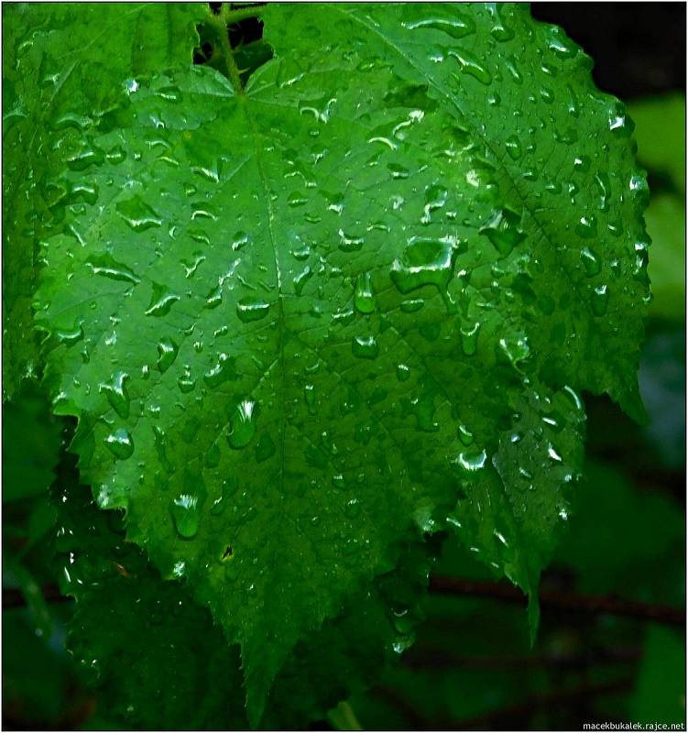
The 3D distance between the small water bead at (447, 25) and the leaf stem at (226, 51) comes to 3.4 cm.
The 3D distance between point (129, 191) and point (316, 446) comes to 4.2 cm.
The 3D distance between the water droplet at (424, 264) and point (576, 86) comes to 5.1 cm.
In this image, the depth of the water droplet at (424, 264) is roughly 18.9 cm.
The distance between the lens and the leaf stem at (226, 51) is 21.4 cm.
The distance between the camera and the small water bead at (447, 25) comes out to 21.4 cm.
Between point (576, 86) and point (336, 588), the object deeper in the scene is point (576, 86).
The image puts point (129, 191) at a depth of 19.1 cm.
